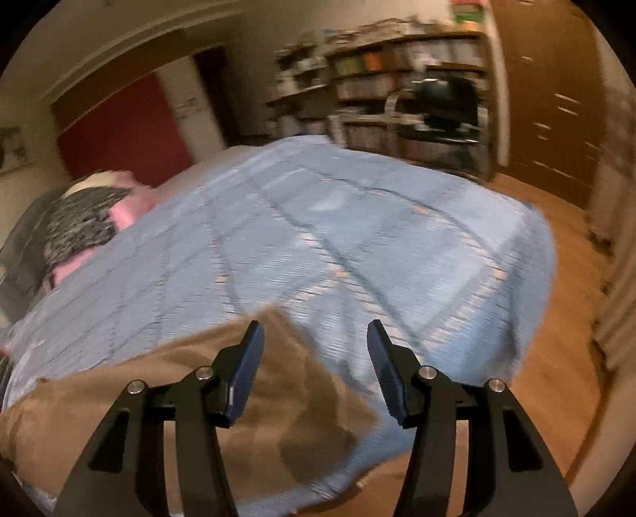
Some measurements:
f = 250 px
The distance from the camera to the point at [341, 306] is 232 mm.
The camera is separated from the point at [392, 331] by 194 mm.
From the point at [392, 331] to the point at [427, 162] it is 1977 mm.
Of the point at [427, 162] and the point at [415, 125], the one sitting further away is the point at [427, 162].
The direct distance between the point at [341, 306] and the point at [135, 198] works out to 1583 mm.
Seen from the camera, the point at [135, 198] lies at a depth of 1207 mm.
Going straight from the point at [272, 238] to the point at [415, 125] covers 1201 mm.
